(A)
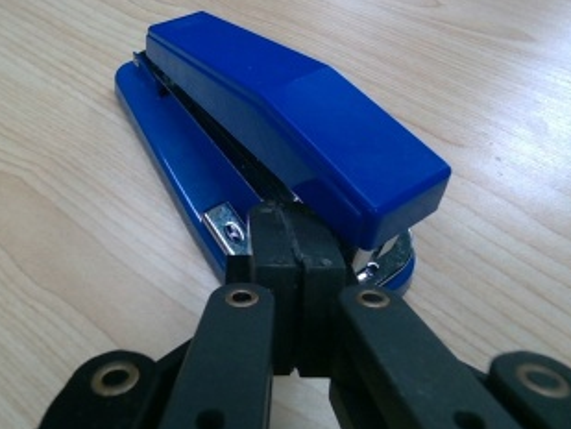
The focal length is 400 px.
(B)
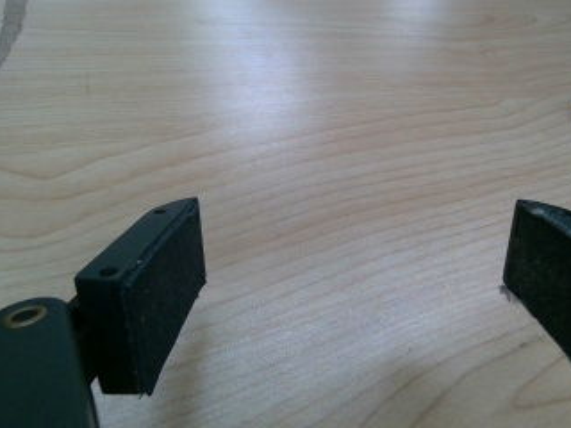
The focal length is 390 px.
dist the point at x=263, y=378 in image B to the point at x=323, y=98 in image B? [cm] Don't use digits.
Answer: thirteen centimetres
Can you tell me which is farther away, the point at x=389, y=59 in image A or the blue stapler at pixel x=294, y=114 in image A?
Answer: the point at x=389, y=59 in image A
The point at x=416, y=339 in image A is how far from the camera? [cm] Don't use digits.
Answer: six centimetres
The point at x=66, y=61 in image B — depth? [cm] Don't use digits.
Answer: eighteen centimetres
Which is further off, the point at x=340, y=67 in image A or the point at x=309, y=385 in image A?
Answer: the point at x=340, y=67 in image A
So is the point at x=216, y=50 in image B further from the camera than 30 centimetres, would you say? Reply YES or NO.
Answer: NO
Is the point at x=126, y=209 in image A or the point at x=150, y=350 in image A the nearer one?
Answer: the point at x=150, y=350 in image A
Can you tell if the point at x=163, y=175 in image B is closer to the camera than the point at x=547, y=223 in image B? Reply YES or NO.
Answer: NO
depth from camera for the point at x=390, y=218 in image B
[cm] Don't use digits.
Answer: fifteen centimetres
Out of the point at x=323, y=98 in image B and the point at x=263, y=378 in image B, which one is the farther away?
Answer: the point at x=323, y=98 in image B
